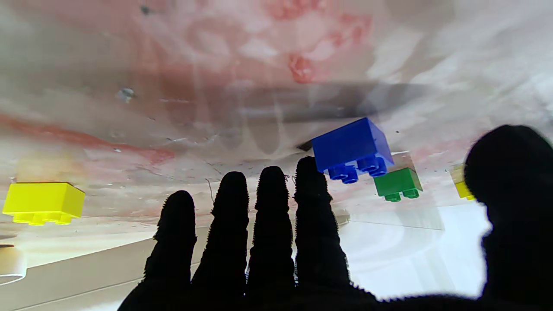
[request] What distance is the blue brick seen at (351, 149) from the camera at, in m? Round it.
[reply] 0.11 m
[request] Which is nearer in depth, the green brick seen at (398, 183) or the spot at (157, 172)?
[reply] The spot at (157, 172)
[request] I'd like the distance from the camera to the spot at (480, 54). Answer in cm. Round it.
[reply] 8 cm
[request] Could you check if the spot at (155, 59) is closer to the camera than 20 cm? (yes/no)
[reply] Yes
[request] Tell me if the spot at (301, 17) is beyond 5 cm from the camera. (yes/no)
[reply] Yes
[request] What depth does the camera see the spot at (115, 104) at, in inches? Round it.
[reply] 3 in
